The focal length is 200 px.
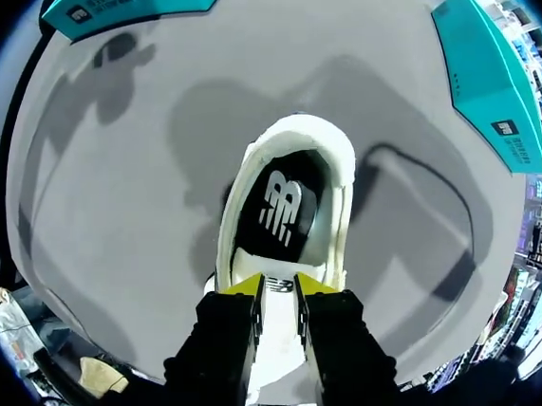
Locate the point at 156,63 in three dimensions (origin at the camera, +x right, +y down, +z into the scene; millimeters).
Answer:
(-149, -177, 180)

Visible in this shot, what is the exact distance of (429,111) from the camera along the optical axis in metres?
0.20

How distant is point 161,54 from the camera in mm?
179

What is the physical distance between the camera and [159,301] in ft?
0.68

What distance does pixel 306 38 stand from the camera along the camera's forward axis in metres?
0.19

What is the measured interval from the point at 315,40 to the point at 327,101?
94 mm

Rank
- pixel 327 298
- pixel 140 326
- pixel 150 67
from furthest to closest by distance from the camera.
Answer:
pixel 140 326
pixel 150 67
pixel 327 298

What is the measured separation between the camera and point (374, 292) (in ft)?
0.72

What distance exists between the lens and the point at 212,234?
20.3cm

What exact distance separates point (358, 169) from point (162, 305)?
29.0 cm

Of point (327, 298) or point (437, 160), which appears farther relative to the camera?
point (437, 160)

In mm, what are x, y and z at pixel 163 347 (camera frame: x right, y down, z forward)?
(-164, 217, 212)

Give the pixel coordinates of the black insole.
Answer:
(282, 207)

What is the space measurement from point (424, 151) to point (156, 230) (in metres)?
0.35

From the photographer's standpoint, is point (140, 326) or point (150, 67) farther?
point (140, 326)

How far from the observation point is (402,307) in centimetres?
22.7

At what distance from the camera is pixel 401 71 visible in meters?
0.20
